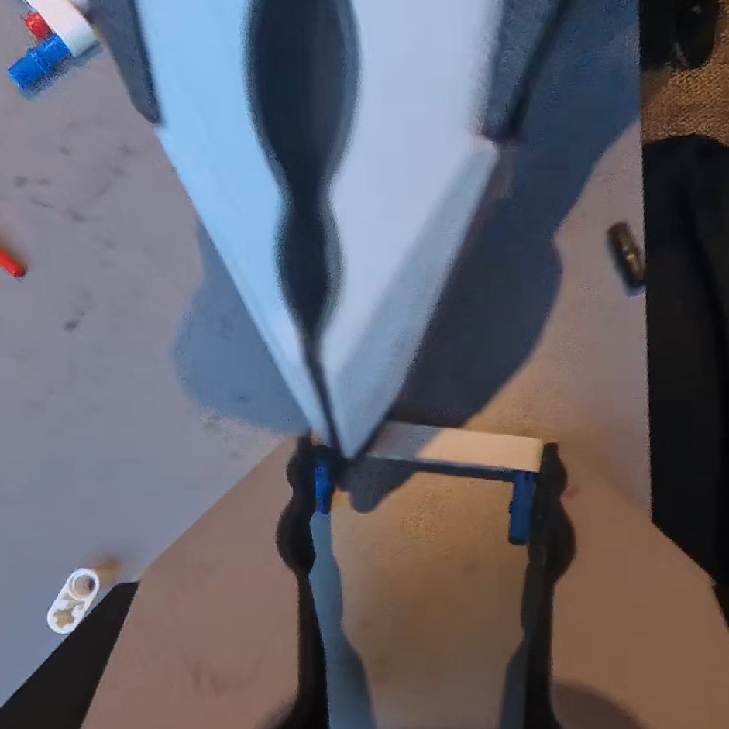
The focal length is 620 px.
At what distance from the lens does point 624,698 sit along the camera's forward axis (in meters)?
0.064

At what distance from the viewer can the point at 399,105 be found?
0.101 m

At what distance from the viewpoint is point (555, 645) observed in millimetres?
73

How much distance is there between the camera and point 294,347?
0.396 ft

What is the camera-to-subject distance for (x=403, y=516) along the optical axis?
14.7 centimetres

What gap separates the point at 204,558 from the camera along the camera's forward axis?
9.5cm

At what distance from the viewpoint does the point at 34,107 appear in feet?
0.636

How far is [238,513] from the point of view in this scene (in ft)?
0.350

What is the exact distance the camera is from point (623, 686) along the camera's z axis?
0.217ft
